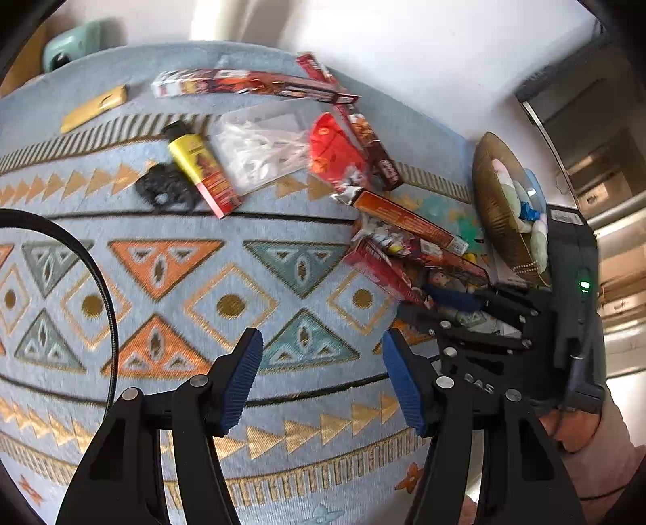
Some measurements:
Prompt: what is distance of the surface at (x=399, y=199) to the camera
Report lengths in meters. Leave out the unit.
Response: 0.24

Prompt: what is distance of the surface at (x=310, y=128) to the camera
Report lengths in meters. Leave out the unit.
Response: 0.17

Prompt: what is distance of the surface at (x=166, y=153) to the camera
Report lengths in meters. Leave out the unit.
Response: 0.14

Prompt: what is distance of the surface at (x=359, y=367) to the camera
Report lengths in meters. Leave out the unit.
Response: 0.17

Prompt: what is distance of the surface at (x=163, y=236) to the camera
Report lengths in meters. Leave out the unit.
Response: 0.14

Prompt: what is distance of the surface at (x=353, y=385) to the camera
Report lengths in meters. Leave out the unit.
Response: 0.17

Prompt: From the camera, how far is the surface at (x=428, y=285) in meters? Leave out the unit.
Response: 0.21

